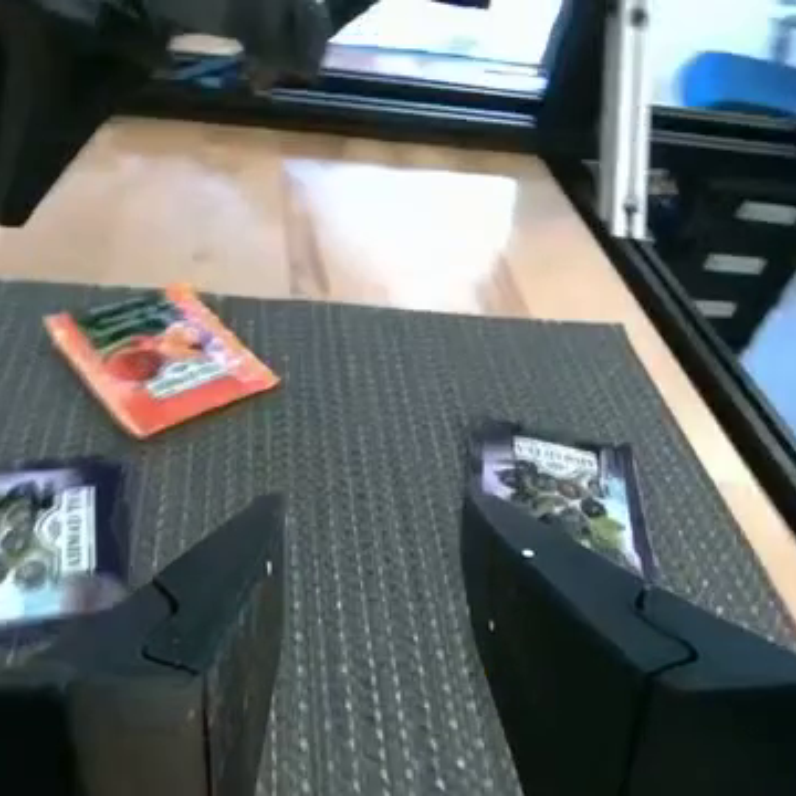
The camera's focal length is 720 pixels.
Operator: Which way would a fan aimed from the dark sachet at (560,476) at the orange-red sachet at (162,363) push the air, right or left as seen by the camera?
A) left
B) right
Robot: A)
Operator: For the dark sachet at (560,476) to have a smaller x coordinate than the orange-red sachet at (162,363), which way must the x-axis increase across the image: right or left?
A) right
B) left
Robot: B)
